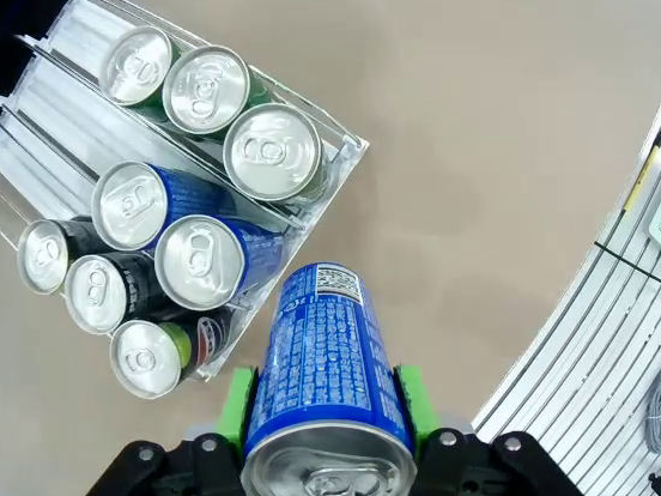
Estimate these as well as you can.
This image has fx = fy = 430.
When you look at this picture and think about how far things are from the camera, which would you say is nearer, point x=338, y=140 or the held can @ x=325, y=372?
The held can @ x=325, y=372.
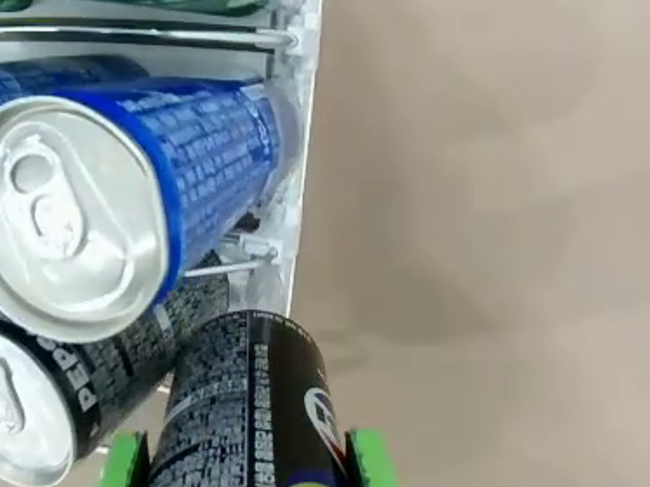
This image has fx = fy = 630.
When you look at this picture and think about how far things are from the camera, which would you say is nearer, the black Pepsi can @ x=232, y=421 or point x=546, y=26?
The black Pepsi can @ x=232, y=421.
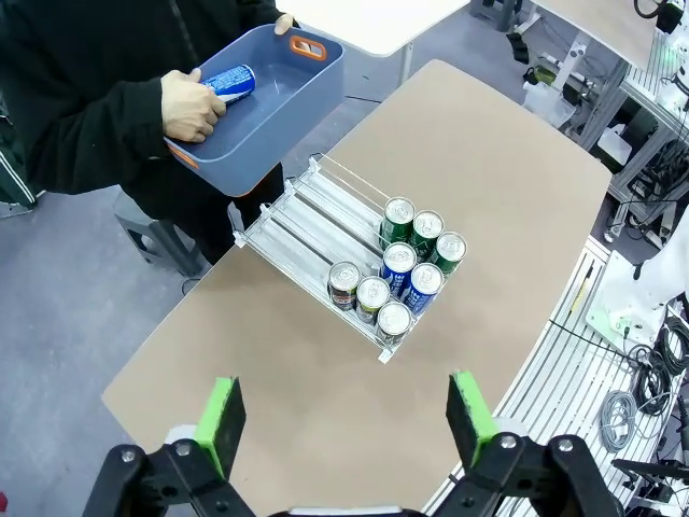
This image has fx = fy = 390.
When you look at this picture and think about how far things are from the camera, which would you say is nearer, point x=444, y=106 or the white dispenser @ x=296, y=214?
The white dispenser @ x=296, y=214.
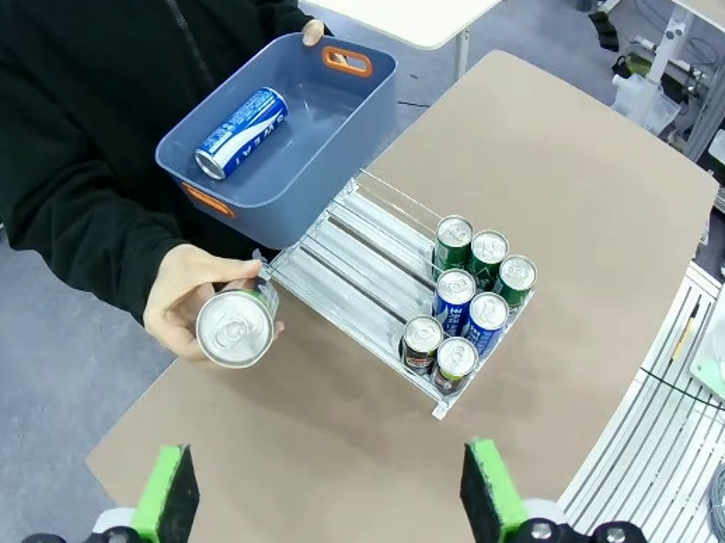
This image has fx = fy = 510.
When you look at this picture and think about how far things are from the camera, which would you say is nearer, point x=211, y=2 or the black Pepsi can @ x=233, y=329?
The black Pepsi can @ x=233, y=329.
